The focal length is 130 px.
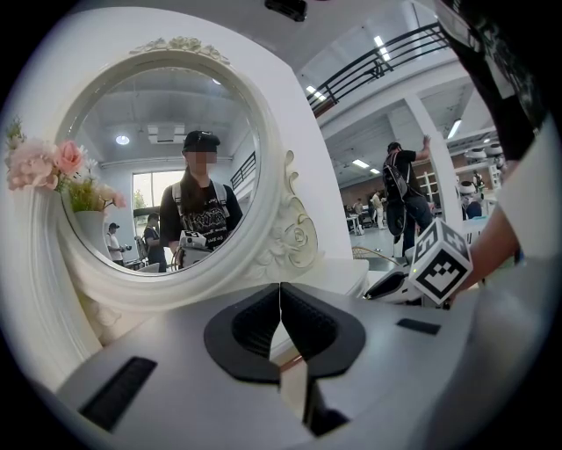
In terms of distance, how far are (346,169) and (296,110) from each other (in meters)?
4.381

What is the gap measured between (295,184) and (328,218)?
19.0cm

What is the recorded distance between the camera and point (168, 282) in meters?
0.146

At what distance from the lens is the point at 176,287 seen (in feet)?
0.491

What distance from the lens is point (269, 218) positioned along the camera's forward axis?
0.263m

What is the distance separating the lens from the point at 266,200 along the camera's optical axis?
0.864 ft

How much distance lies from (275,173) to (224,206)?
0.133 m

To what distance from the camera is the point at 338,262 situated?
33.8cm

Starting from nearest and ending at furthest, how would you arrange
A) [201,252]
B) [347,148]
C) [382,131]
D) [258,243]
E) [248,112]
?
[201,252], [258,243], [248,112], [382,131], [347,148]

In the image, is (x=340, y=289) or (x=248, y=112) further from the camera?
(x=248, y=112)

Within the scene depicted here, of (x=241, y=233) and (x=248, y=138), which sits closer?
(x=241, y=233)

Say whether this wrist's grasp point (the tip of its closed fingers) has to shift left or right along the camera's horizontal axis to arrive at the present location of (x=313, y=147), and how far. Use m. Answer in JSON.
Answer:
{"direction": "right", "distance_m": 0.129}

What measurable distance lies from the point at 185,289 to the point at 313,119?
806mm

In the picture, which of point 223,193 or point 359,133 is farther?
point 359,133

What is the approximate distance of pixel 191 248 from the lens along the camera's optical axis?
0.199m

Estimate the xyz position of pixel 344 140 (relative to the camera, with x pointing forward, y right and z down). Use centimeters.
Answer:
(266.2, 152.0, -193.7)

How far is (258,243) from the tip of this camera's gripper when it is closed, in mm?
143

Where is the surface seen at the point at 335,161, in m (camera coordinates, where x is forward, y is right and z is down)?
(3.876, 1.760, -1.959)

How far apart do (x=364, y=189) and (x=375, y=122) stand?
2.600 meters

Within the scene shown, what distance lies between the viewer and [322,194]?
18.02 inches

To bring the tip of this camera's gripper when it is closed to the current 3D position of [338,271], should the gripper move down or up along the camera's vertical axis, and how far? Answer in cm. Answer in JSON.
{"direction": "down", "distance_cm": 6.2}

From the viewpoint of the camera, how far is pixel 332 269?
0.306 metres

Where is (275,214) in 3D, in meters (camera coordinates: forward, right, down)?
(0.276, -0.011, -0.017)

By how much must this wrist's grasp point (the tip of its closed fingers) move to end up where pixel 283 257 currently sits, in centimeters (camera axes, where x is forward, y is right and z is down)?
(17.8, -0.2, 2.7)

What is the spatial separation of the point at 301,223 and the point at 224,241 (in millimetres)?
193

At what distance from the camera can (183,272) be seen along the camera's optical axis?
16.9 centimetres

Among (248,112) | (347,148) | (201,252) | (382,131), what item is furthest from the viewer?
(347,148)
